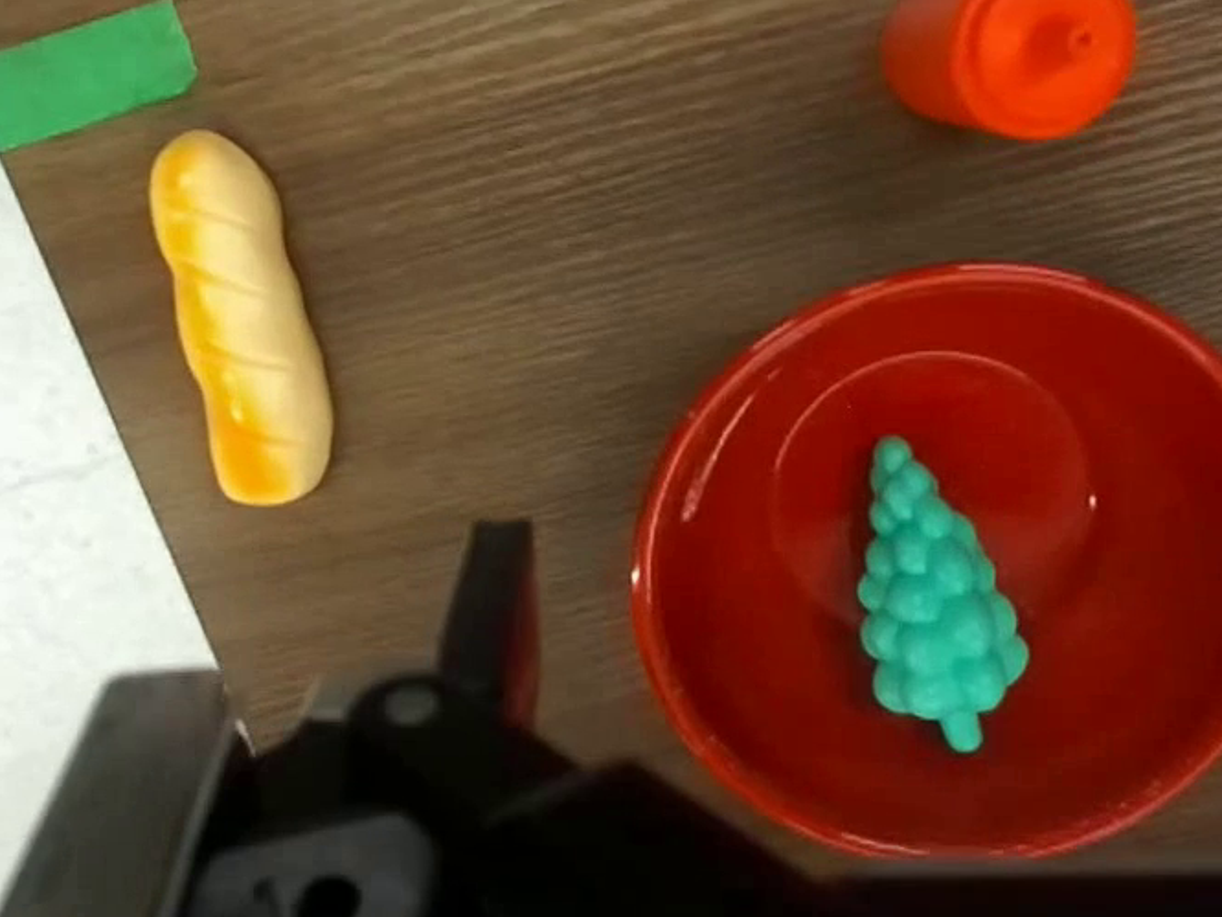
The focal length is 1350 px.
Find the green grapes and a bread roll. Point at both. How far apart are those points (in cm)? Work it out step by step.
Green grapes: pixel (939, 603), depth ~ 36.2 cm
Bread roll: pixel (243, 316), depth ~ 34.9 cm
Offset across the image ~ 19.8 cm
Depth offset = 36.2 - 34.9 = 1.3 cm
Distance = sqrt(offset across the image**2 + depth offset**2) = sqrt(19.8**2 + 1.3**2) = 19.8 cm
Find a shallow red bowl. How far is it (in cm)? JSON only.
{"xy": [1151, 493], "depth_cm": 36.5}
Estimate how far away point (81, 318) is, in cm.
37.5
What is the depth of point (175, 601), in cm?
122.9
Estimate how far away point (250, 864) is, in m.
0.11
